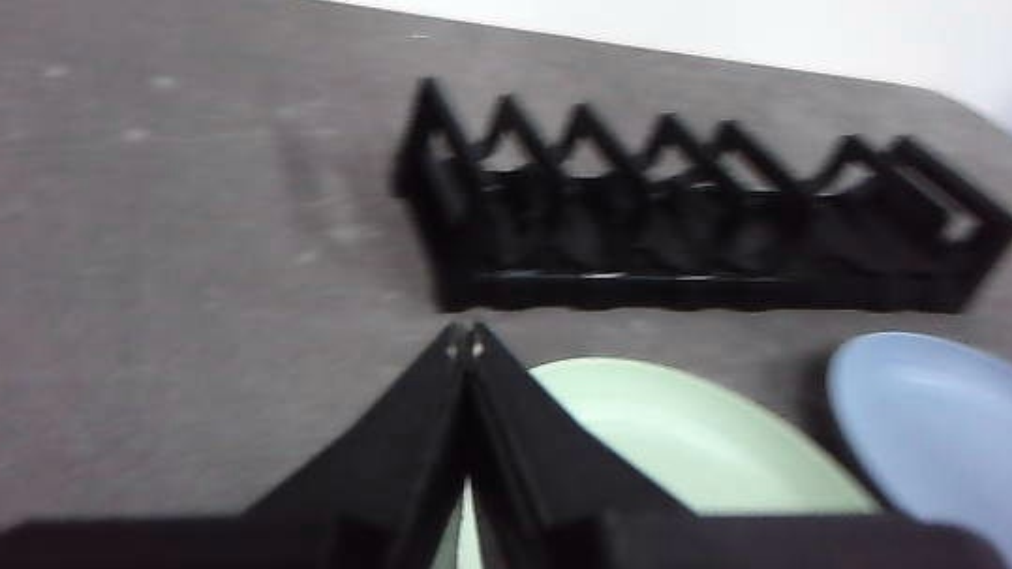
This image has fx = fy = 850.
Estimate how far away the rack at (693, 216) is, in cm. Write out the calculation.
Real size: about 40.6 cm
Opposite edges: (397, 190), (997, 263)
Size in pixels = sqrt((997 - 397)^2 + (263 - 190)^2) = 604 px
Distance = focal length * real size / size in pixels = 850 * 40.6 / 604 = 57.1 cm
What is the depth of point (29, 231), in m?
0.403
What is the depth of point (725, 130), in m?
0.576
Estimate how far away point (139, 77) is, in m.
0.555
